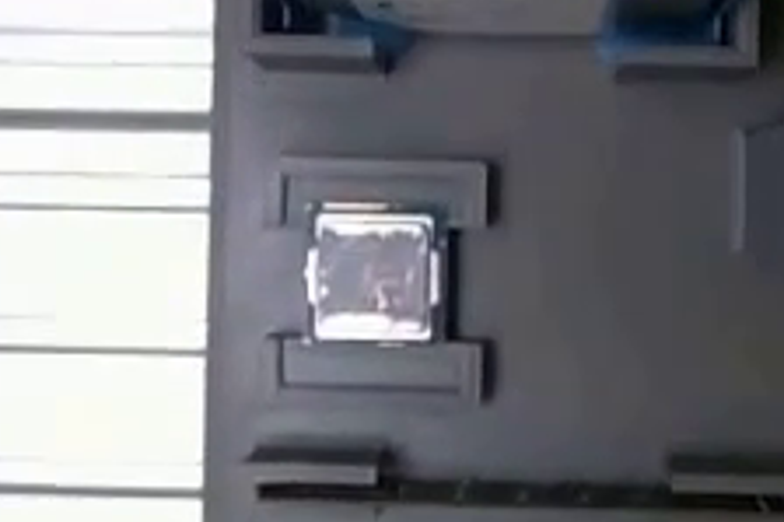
Q: What width must the gripper clear to close on the processor chip at pixel x=376, y=261?
A: approx. 3.4 centimeters
Q: Could you estimate how far the processor chip at pixel x=376, y=261 is from the camera?
A: approx. 35.8 centimeters
